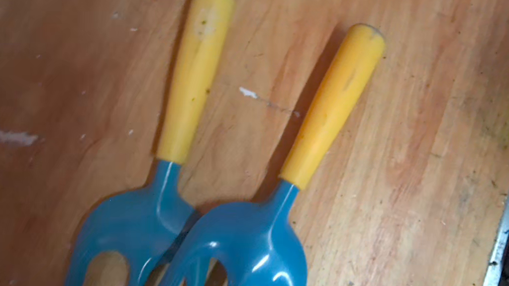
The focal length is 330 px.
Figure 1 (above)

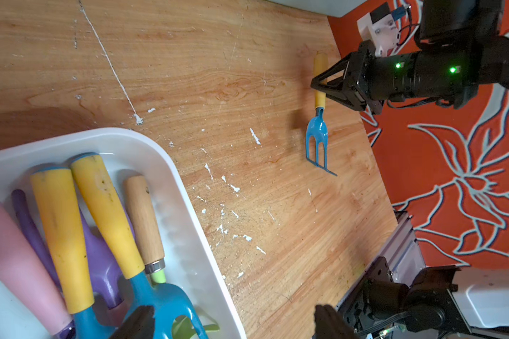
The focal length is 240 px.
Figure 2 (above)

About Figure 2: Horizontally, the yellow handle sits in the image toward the left.
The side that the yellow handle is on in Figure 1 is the right.
